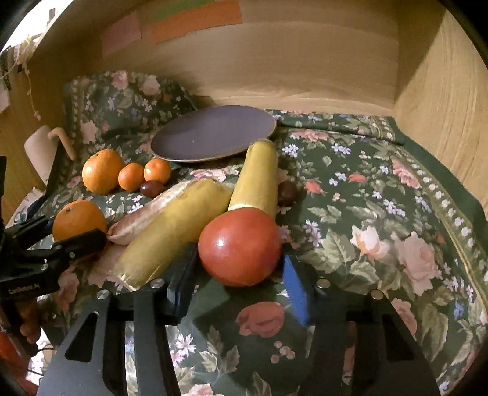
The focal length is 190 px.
Prompt: If a cloth were dragged sideways across the view toward the right, which would be the final one it met, the red round fruit at (239, 245) or the orange at (102, 168)?
[A] the red round fruit
[B] the orange
Response: [A] the red round fruit

Prompt: If x runs from the photo's left edge rightward, is the red round fruit at (239, 245)'s x minus the orange at (102, 168)'s x negative?
[A] yes
[B] no
Response: [B] no

